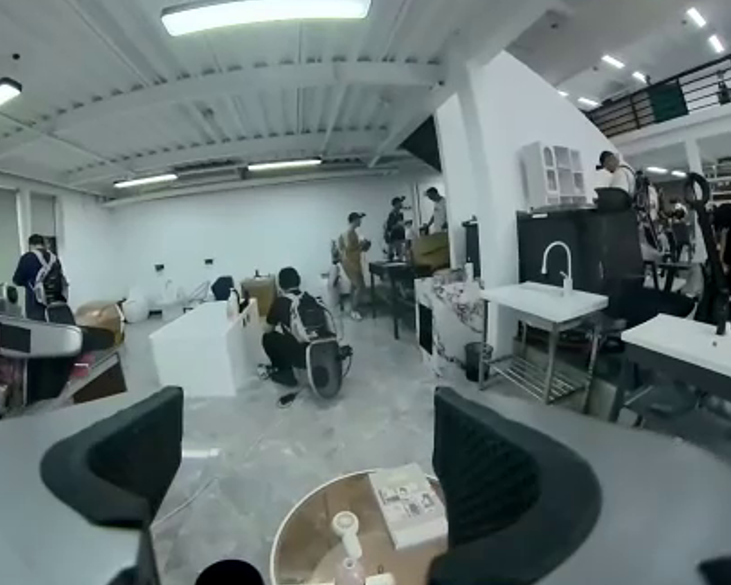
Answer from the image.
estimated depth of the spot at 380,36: 172 cm
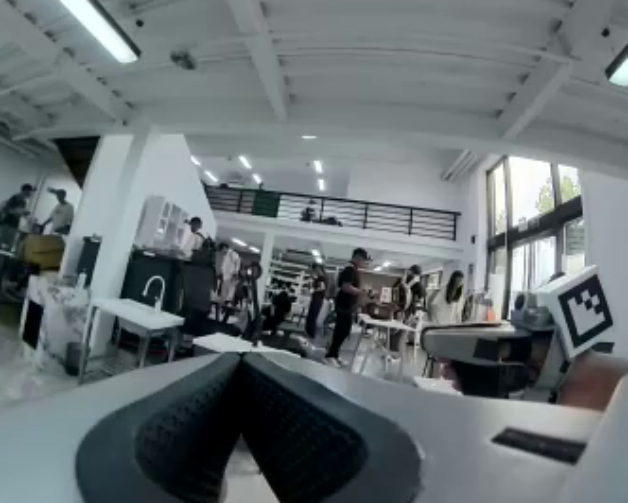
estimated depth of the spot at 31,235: 248 cm
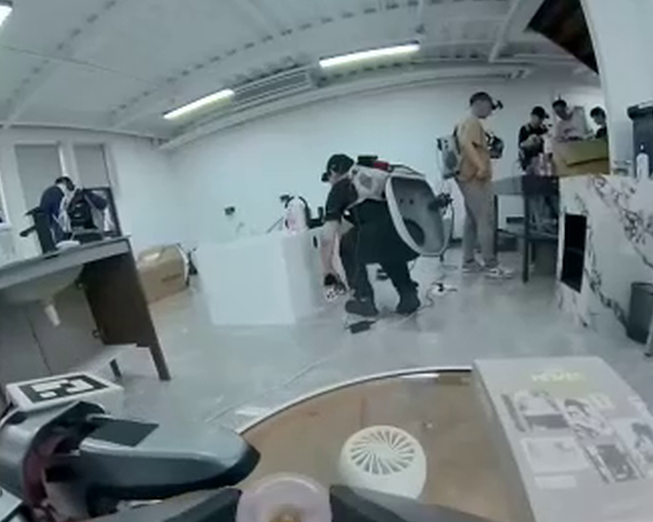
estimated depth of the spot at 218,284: 201 cm
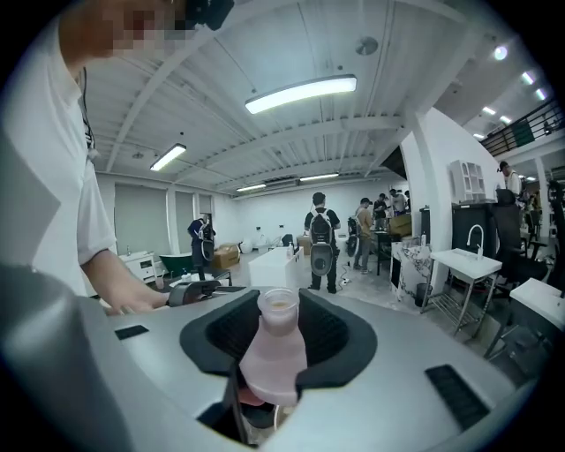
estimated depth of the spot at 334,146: 276 cm
